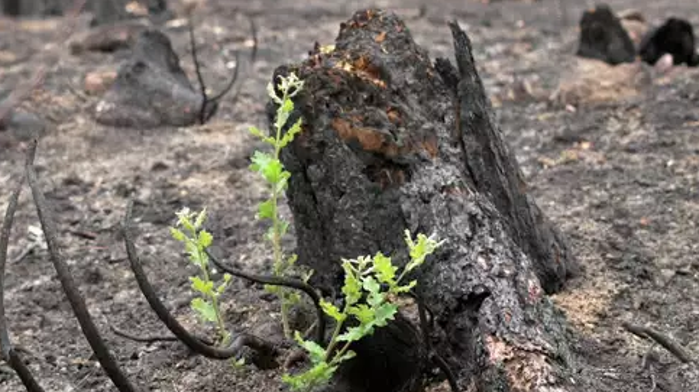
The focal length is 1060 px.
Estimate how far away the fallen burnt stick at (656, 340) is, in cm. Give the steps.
Endpoints: (624, 322), (695, 362)
Real span ≈ 23.0 cm
Span in pixels = √((695 - 624)² + (362 - 322)²) = 81 px
Depth = focal length × real span / span in pixels = 1060 × 23.0 / 81 = 301.0 cm
